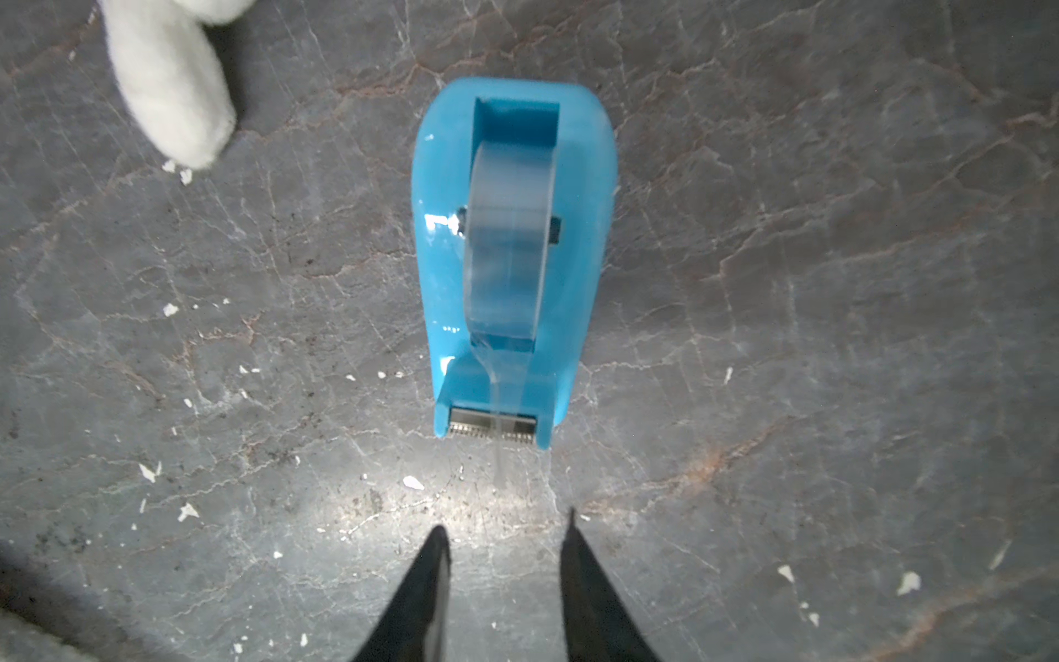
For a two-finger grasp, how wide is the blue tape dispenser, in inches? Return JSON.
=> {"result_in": 2.1}
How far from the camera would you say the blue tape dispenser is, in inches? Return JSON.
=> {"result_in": 3.6}
